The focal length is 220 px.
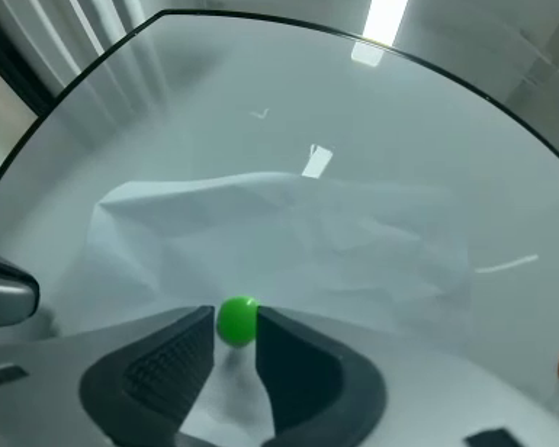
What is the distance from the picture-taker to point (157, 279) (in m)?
0.131

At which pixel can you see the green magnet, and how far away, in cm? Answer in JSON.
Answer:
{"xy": [235, 322], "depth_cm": 13.2}

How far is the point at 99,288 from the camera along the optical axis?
11.7 cm

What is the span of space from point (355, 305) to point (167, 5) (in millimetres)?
1937

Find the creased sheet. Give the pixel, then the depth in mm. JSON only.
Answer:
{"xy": [336, 231], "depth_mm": 164}

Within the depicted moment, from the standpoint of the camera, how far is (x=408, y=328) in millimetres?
146

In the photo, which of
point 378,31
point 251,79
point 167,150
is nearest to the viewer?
point 167,150

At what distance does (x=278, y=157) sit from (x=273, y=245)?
77 mm

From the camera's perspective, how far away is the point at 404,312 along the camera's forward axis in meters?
0.149

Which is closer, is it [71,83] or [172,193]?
[172,193]

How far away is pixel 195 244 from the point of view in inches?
5.68

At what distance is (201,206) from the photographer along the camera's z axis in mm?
150

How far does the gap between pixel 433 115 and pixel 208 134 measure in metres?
0.264

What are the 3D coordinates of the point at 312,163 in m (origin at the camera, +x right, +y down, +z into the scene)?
(0.029, -0.050, 0.183)

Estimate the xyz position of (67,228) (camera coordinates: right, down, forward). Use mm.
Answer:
(-181, 10, 137)

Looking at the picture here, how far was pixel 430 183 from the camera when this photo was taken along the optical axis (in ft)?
0.628

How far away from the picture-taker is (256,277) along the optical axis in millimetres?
145

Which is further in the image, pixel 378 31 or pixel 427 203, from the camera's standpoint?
pixel 378 31

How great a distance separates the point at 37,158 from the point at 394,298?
0.382 metres
